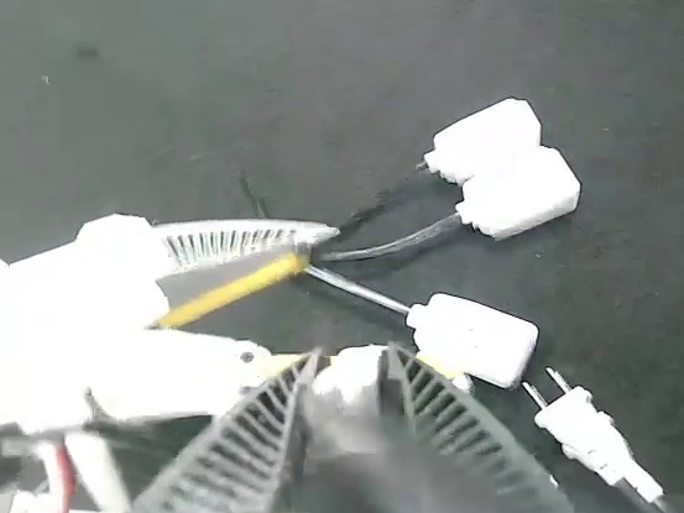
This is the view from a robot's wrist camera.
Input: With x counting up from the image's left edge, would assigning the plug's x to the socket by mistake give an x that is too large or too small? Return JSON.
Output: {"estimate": "too large"}
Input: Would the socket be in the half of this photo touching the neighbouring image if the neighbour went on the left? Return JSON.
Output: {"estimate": "no"}
